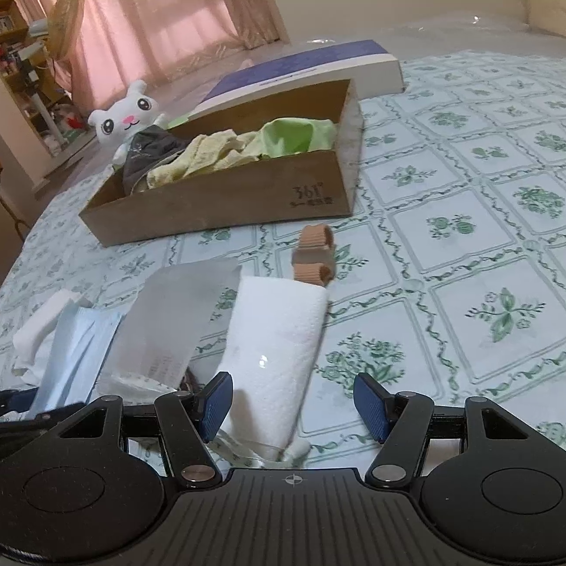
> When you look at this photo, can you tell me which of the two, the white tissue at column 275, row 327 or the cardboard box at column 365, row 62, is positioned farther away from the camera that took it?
The cardboard box
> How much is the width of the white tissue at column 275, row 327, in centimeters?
5.4 cm
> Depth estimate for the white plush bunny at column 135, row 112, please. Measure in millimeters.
445 mm
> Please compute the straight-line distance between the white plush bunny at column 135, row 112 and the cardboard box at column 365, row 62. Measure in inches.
15.2 in
